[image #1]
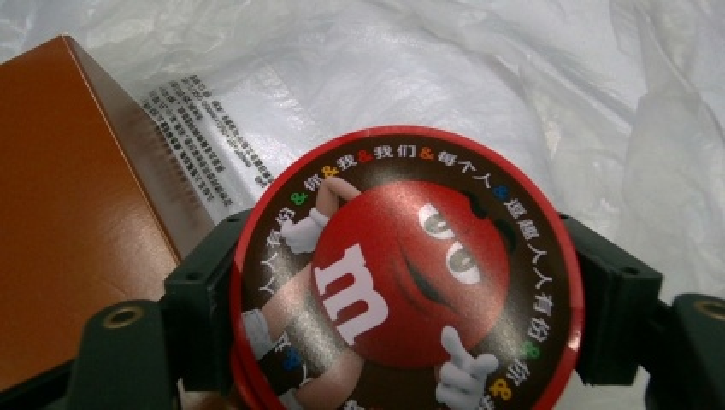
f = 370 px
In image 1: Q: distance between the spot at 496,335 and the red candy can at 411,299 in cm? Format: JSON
{"answer_cm": 1.3}
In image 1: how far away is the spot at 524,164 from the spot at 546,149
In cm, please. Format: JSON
{"answer_cm": 1.4}
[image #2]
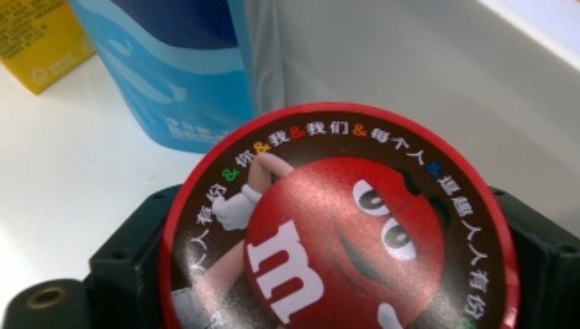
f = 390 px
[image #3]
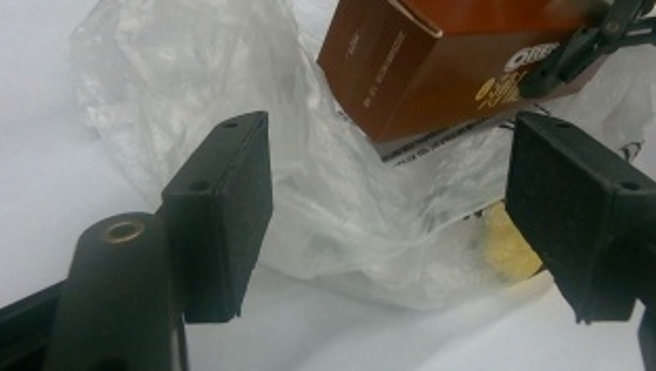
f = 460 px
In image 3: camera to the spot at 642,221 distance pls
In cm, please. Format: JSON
{"answer_cm": 7.2}
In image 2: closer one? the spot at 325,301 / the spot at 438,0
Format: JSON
{"answer": "spot at 325,301"}
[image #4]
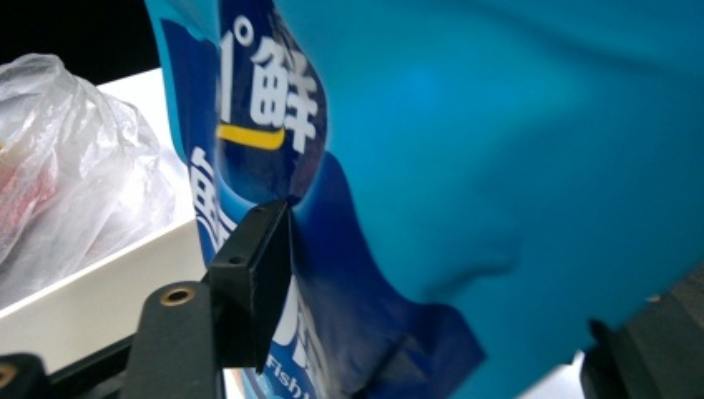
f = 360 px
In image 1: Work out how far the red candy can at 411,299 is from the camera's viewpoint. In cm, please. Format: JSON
{"answer_cm": 5.5}
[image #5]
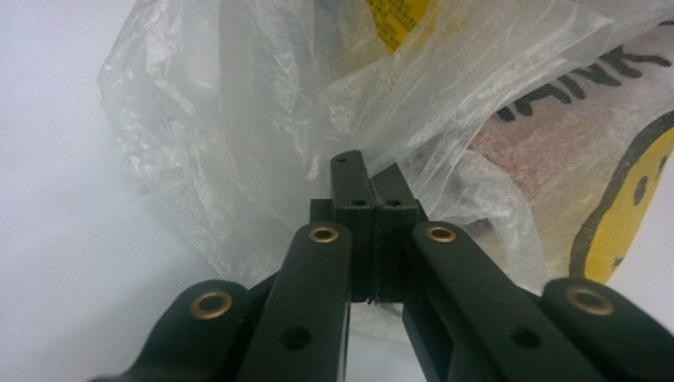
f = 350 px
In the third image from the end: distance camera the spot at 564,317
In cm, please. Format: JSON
{"answer_cm": 19.8}
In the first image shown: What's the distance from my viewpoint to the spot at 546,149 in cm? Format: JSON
{"answer_cm": 16.2}
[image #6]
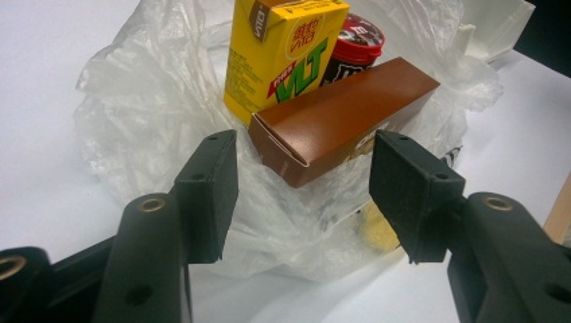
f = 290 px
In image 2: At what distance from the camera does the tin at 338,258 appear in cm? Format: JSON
{"answer_cm": 7.0}
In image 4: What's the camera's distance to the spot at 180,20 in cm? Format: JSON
{"answer_cm": 12.3}
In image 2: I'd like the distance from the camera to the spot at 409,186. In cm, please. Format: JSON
{"answer_cm": 7.6}
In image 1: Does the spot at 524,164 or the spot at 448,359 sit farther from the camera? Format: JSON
{"answer": "spot at 524,164"}
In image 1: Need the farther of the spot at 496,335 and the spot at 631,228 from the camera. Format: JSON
{"answer": "spot at 631,228"}
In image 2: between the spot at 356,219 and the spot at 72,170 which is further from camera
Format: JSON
{"answer": "spot at 72,170"}
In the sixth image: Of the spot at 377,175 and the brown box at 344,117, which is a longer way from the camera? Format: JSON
{"answer": "brown box at 344,117"}
